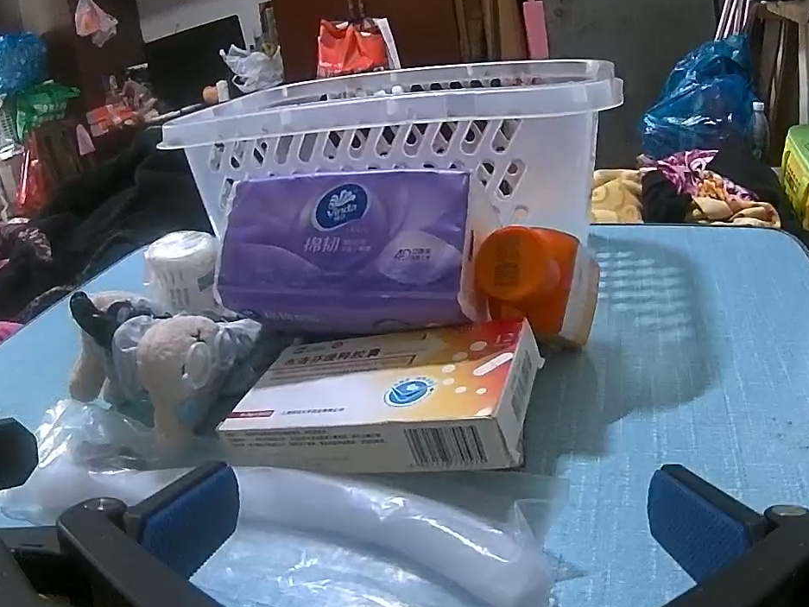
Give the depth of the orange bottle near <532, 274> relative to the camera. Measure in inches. Estimated at 10.6 inches.
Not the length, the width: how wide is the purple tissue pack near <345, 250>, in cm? Just about 7.1 centimeters.
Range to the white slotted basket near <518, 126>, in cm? 30.6 centimeters, roughly.
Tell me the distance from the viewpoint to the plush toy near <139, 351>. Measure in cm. Its depth is about 25.9 centimeters.
